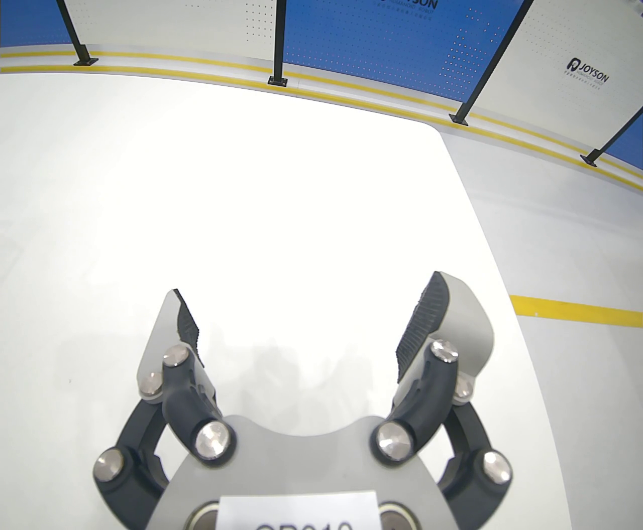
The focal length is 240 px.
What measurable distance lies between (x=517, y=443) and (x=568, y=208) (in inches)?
89.00

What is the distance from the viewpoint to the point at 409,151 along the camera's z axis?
0.41 meters

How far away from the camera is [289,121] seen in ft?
1.33

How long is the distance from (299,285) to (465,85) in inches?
87.43

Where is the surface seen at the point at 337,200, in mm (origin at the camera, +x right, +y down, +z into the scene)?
(28, -66, 311)

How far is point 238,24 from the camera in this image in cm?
136.8

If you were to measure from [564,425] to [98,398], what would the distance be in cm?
131.0

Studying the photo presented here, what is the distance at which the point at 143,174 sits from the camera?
28.8cm

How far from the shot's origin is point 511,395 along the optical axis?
199 mm

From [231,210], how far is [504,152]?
2.49m

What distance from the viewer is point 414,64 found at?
1509 mm

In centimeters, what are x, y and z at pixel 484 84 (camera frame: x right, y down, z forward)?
(123.7, -122.3, 168.7)

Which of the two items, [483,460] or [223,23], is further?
[223,23]

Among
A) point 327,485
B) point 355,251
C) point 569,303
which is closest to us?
point 327,485

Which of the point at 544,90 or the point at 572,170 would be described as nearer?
the point at 544,90

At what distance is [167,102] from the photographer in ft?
1.26

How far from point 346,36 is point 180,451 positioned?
5.824 feet

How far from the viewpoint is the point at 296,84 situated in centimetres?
160.0

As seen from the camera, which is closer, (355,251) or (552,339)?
(355,251)

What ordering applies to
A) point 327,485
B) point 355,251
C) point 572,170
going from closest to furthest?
1. point 327,485
2. point 355,251
3. point 572,170

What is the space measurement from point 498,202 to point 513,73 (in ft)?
3.78

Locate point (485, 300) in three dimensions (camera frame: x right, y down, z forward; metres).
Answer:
(0.182, 0.053, 0.254)

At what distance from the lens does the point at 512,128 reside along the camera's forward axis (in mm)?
2102
